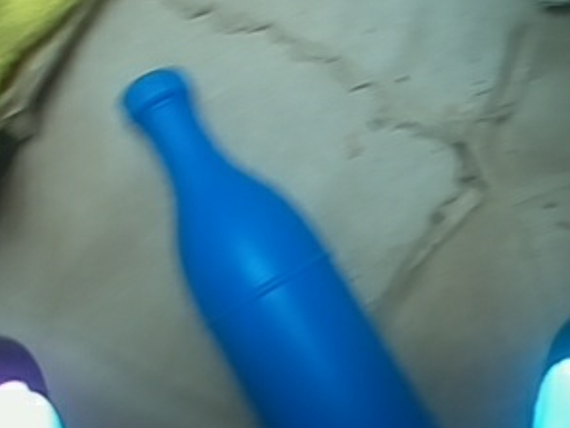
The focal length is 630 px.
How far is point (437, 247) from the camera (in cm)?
15.1
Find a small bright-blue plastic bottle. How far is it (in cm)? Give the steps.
Position in the image: (287, 346)
Edges: (216, 341), (338, 268)
Apparent span = √((338 - 216)² + (341 - 268)²) = 142 px
Physical span ≈ 3.0 cm
Distance from the camera = focal length · physical span / apparent span = 630 · 3.0 / 142 = 13.3 cm
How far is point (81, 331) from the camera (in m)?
0.158
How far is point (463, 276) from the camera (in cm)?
15.1
